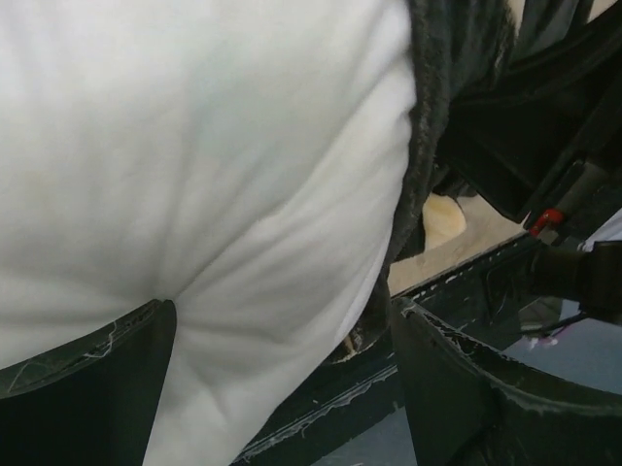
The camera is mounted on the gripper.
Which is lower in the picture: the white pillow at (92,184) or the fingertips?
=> The fingertips
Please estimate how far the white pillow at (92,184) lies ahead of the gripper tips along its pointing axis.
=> 6 mm
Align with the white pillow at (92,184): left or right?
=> Left
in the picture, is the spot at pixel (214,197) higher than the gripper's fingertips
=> Yes
